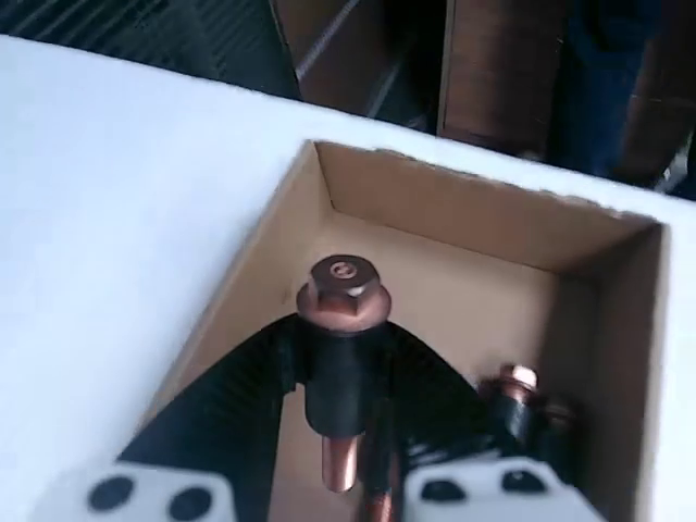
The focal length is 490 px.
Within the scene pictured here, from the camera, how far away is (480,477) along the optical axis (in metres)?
0.079

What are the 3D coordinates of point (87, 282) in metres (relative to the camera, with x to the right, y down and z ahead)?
(-0.147, 0.011, 0.268)

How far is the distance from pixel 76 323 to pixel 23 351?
0.028m

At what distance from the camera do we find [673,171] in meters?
1.045

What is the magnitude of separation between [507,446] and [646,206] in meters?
0.227

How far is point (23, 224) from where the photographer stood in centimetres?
29.5

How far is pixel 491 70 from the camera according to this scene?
3.488ft

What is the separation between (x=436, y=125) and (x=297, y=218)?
48.09 inches

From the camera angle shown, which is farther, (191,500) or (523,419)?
(523,419)

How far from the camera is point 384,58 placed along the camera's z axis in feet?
4.806

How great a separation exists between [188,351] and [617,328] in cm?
16.7

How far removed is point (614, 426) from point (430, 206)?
12.3 centimetres

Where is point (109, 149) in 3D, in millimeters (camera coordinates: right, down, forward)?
(-165, -74, 326)

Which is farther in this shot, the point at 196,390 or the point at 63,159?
the point at 63,159

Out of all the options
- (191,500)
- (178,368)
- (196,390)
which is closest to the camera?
(191,500)

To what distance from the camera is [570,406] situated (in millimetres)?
193

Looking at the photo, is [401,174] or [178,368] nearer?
[178,368]

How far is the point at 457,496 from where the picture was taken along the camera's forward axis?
74 millimetres

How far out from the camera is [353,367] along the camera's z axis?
129mm

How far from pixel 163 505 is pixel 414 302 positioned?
179 millimetres

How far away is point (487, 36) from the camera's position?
1003mm

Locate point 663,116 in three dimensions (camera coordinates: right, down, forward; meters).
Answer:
(0.630, -0.299, 1.014)

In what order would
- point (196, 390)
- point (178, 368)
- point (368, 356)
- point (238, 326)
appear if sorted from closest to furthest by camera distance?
point (196, 390), point (368, 356), point (178, 368), point (238, 326)
